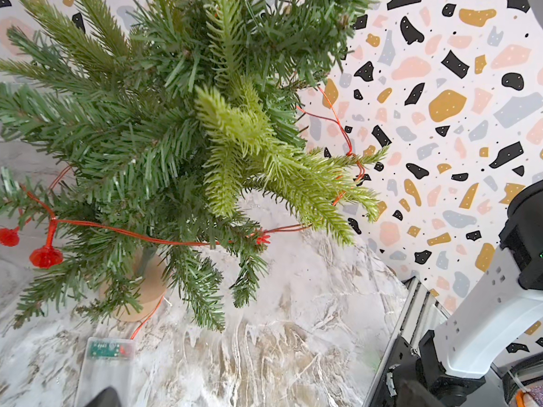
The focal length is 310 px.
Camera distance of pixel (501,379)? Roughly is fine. About 71 cm
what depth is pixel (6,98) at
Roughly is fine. About 17 cm
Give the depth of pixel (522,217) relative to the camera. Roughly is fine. About 31 cm
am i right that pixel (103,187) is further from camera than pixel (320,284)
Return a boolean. False
